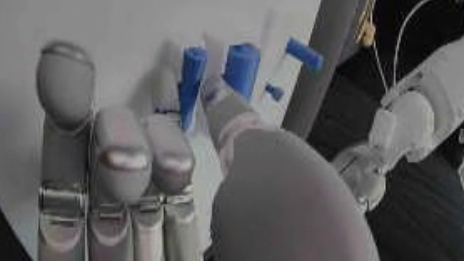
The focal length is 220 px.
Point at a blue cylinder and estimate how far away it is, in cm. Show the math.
Position in the image: (241, 66)
Opposite edges: (224, 66), (255, 73)
Size in the image = sqrt((255 - 224)^2 + (73 - 66)^2) = 32 px
Physical size ≈ 2.2 cm
Depth = focal length * physical size / size in the image = 220 * 2.2 / 32 = 15.1 cm
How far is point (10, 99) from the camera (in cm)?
7.8
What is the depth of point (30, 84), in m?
0.083
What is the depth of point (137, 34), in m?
0.113
